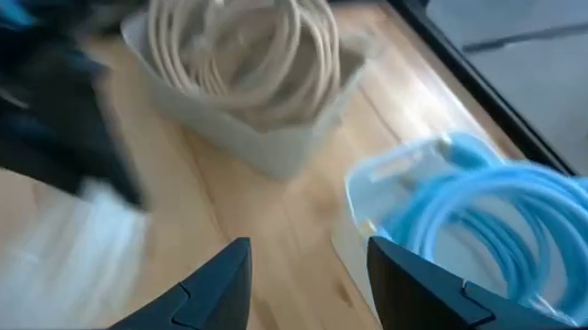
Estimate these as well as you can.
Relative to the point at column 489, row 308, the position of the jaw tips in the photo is higher.
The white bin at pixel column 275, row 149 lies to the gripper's left.
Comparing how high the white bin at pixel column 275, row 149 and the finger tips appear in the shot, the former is higher.
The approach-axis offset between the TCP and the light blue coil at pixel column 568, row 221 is 122 millimeters.
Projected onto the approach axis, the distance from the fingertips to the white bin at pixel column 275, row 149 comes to 210 millimeters.
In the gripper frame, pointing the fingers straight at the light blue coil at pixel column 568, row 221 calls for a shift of 181 millimeters right and 44 millimeters down.
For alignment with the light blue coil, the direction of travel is right.
